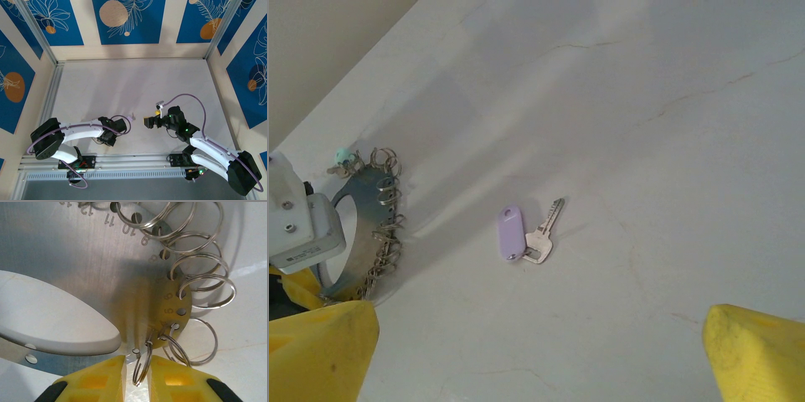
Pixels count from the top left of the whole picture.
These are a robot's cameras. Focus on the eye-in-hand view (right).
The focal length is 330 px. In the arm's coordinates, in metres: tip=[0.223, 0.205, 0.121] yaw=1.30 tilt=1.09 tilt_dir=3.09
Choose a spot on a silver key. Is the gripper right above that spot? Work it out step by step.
Silver key: pixel (542, 236)
Going straight down, the gripper lands at: (617, 364)
Gap right in the picture: about -0.042 m
Gap up in the picture: about 0.086 m
Picture right, in the arm's axes = (cos(yaw), sin(yaw)) = (cos(1.30), sin(1.30)) = (0.267, 0.964)
Picture up, in the arm's axes = (-sin(yaw), cos(yaw)) = (-0.964, 0.267)
Move = gap right * picture right + gap up * picture up = -0.042 * (0.267, 0.964) + 0.086 * (-0.964, 0.267) = (-0.094, -0.018) m
Target = tip + move = (0.223, 0.205) + (-0.094, -0.018) = (0.129, 0.187) m
Length of the move = sqrt((-0.094)^2 + (-0.018)^2) = 0.096 m
Lined up (within 0.02 m)? 0.096 >= 0.02, so no
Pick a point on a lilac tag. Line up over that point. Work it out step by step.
Lilac tag: pixel (510, 233)
Going straight down, the gripper lands at: (617, 364)
Gap right in the picture: about -0.068 m
Gap up in the picture: about 0.091 m
Picture right, in the arm's axes = (cos(yaw), sin(yaw)) = (cos(1.30), sin(1.30)) = (0.267, 0.964)
Picture up, in the arm's axes = (-sin(yaw), cos(yaw)) = (-0.964, 0.267)
Move = gap right * picture right + gap up * picture up = -0.068 * (0.267, 0.964) + 0.091 * (-0.964, 0.267) = (-0.106, -0.041) m
Target = tip + move = (0.223, 0.205) + (-0.106, -0.041) = (0.117, 0.164) m
Length of the move = sqrt((-0.106)^2 + (-0.041)^2) = 0.114 m
Already lined up (within 0.02 m)? 0.114 >= 0.02, so no
